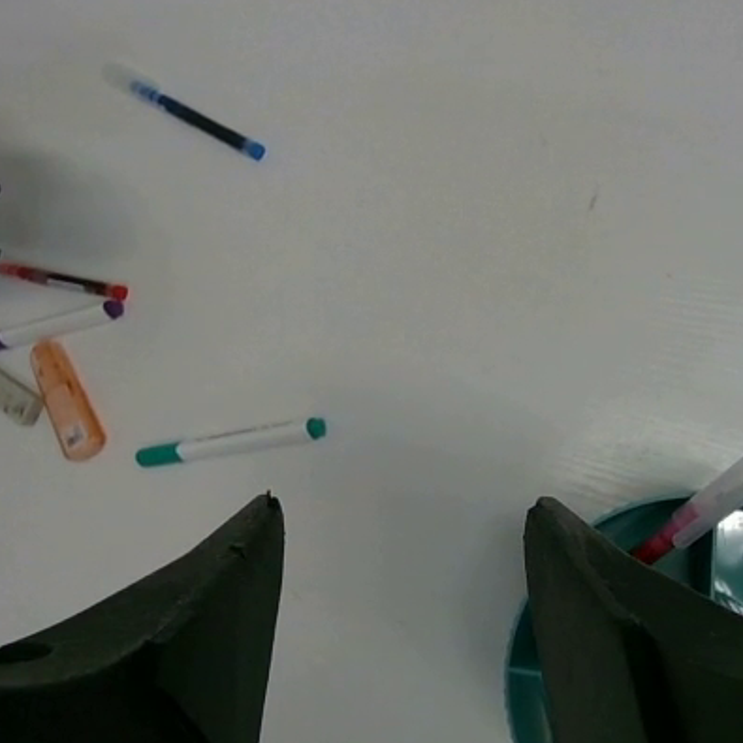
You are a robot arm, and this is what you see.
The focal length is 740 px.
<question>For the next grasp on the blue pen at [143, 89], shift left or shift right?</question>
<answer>Left</answer>
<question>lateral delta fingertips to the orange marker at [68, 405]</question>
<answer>215mm to the left</answer>
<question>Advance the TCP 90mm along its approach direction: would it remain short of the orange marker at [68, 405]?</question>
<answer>Yes</answer>
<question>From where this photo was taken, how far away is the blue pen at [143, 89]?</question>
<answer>Around 485mm</answer>
